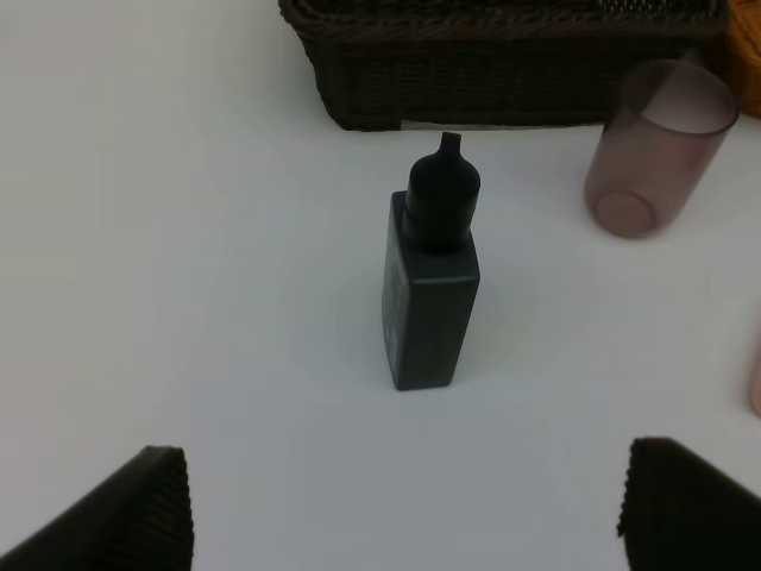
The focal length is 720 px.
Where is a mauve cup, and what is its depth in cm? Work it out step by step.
Position in the image: (656, 148)
Opposite edges: (617, 236), (696, 64)
Apparent span = √((696 - 617)² + (236 - 64)²) = 189 px
True span ≈ 11.6 cm
Depth = focal length × true span / apparent span = 720 × 11.6 / 189 = 44.2 cm
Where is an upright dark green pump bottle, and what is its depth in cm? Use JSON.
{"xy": [431, 280], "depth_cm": 32.9}
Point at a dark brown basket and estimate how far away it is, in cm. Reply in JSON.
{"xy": [500, 71], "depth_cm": 49.7}
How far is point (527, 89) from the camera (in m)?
0.515
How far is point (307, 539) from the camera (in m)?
0.358
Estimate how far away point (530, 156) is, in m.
0.540
